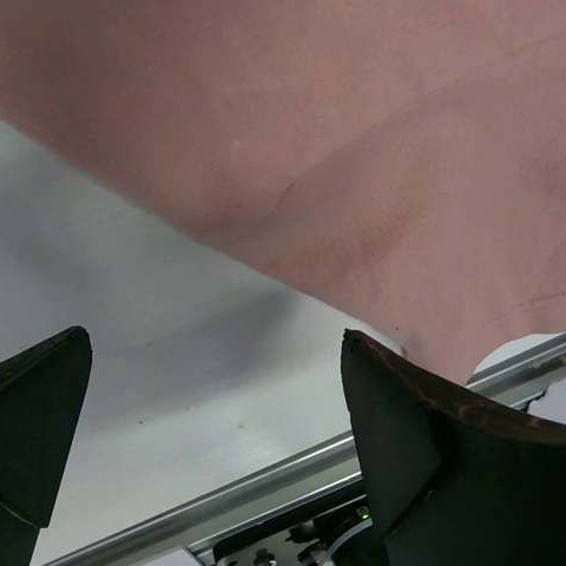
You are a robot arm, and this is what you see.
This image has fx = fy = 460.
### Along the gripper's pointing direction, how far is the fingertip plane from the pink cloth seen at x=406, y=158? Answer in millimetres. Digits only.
48

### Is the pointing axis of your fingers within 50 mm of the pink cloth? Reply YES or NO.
NO

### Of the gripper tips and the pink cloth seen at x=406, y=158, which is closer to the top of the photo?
the pink cloth seen at x=406, y=158

